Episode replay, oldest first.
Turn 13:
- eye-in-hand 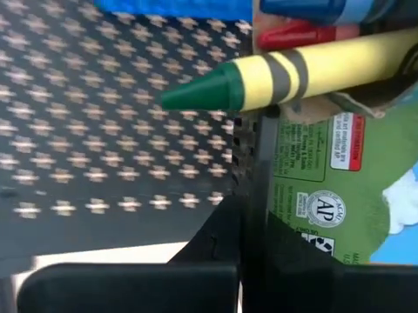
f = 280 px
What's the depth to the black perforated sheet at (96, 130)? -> ~10 in
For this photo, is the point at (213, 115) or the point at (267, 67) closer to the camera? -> The point at (267, 67)
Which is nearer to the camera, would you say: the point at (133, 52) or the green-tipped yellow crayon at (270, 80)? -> The green-tipped yellow crayon at (270, 80)
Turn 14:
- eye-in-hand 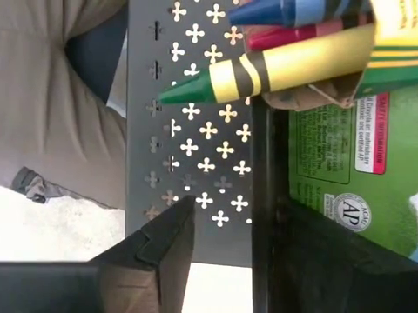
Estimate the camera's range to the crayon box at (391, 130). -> ~3 in
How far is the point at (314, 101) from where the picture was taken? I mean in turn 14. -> ~3 in
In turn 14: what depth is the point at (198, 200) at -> ~5 in
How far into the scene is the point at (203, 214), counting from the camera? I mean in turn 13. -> ~12 in
